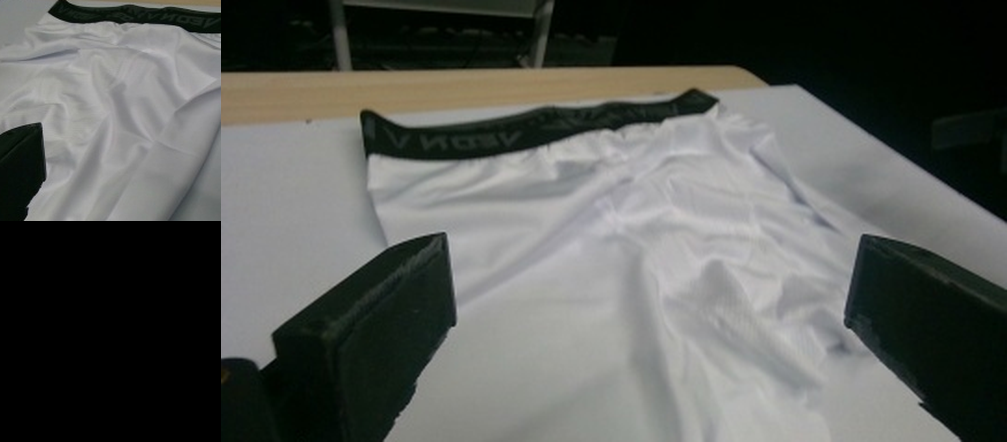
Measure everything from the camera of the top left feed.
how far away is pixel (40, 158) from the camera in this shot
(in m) 0.087 metres.
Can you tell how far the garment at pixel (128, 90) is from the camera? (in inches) 10.1 inches.
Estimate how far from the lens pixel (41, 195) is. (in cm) 21.9 centimetres.
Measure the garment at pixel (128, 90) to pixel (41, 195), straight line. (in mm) 126 millimetres.
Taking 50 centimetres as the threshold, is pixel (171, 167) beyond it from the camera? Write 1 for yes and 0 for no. 0
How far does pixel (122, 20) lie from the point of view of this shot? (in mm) 334 millimetres.
